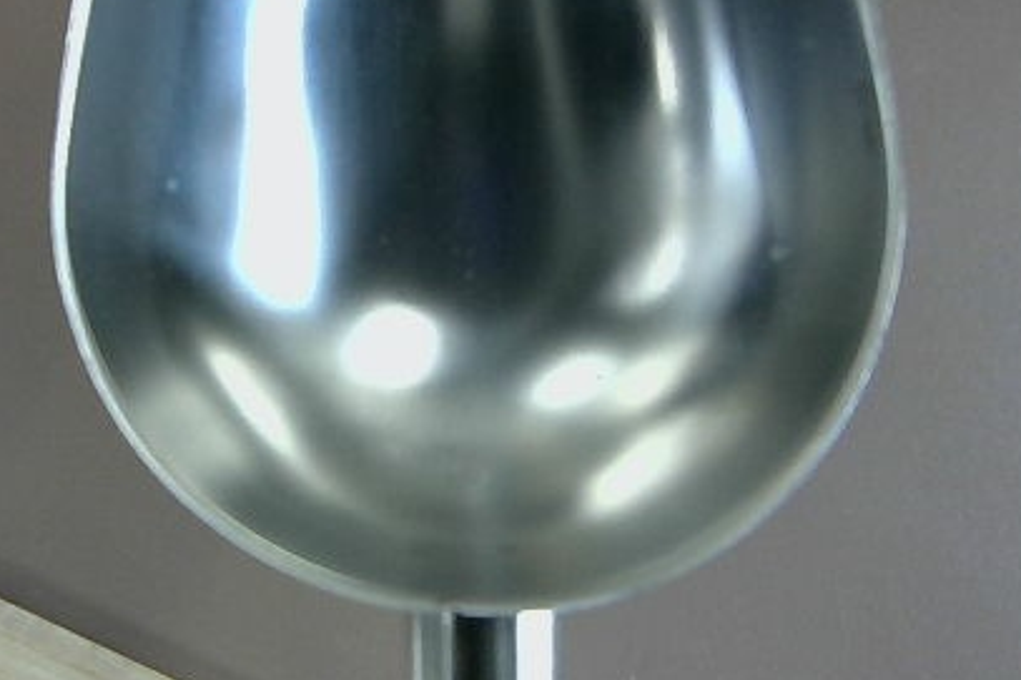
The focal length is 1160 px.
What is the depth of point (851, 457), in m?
0.354
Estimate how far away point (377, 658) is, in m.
0.365
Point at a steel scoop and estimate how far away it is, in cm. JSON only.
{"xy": [480, 184], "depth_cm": 14.9}
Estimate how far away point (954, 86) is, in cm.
34.1
